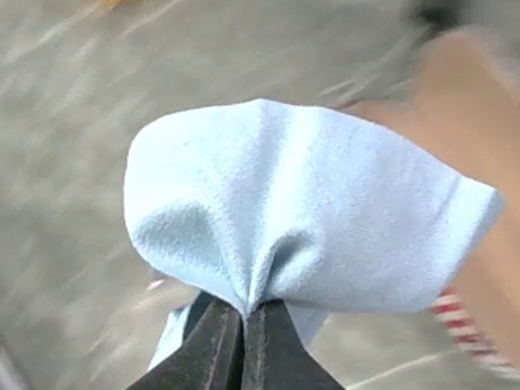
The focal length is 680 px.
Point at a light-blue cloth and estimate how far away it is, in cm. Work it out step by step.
Pixel: (292, 206)
Edge pixels: (138, 132), (443, 287)
Size in the image = sqrt((443 - 138)**2 + (287 - 132)**2) = 342 px
True size ~ 7.7 cm
Distance from the camera = focal length * true size / size in the image = 680 * 7.7 / 342 = 15.3 cm
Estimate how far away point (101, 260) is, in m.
0.41
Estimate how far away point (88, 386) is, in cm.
40.2
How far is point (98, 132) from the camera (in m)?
0.43
